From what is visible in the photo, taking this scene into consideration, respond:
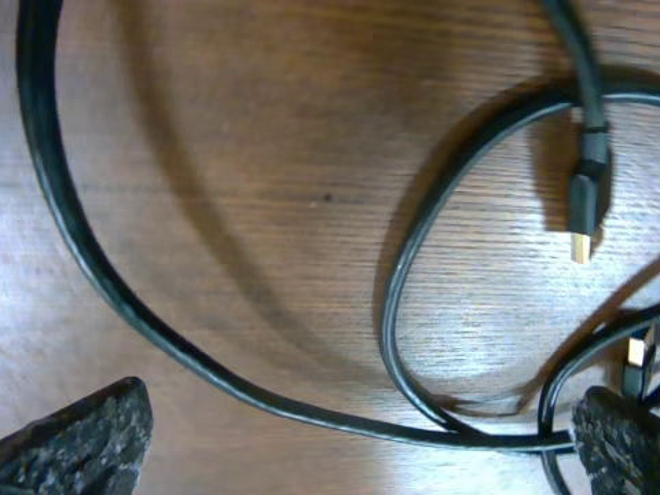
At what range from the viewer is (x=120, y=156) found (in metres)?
0.109

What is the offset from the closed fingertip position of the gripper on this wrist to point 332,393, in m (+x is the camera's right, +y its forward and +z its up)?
(-0.007, 0.064, -0.018)

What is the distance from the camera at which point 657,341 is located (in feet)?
0.506

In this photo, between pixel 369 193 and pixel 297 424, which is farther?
pixel 297 424

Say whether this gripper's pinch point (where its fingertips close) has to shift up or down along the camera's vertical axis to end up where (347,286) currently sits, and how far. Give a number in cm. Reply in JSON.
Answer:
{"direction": "up", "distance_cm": 2.2}

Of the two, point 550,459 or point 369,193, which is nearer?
point 369,193

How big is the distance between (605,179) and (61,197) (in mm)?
130

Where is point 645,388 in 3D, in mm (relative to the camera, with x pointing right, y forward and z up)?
(119, 157, -53)

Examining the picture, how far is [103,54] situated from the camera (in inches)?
3.83

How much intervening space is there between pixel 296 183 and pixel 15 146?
2.48 inches

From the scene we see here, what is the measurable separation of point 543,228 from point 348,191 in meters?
0.059

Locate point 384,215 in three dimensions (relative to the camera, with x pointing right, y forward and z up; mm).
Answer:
(15, 121, 9)

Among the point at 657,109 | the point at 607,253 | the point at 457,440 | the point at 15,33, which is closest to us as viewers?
the point at 15,33

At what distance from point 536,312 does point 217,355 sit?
0.105 m

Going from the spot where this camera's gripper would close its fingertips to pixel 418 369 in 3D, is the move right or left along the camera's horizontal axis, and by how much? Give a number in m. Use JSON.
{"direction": "right", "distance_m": 0.023}

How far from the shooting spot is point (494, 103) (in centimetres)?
10.5

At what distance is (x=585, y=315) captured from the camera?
145 mm

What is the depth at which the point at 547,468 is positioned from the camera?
0.581 feet

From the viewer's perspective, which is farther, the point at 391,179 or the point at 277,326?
the point at 277,326

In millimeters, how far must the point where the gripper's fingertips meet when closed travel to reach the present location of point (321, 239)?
48

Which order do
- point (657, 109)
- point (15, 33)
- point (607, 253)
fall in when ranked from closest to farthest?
point (15, 33) → point (657, 109) → point (607, 253)

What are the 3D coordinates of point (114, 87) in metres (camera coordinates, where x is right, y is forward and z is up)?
(-0.046, 0.101, 0.035)

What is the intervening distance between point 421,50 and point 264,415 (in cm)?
13.0

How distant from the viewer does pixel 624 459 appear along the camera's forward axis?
75 millimetres

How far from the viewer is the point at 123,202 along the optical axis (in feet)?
0.380

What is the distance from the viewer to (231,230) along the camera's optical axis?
12.1cm

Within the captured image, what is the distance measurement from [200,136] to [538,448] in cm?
16.3
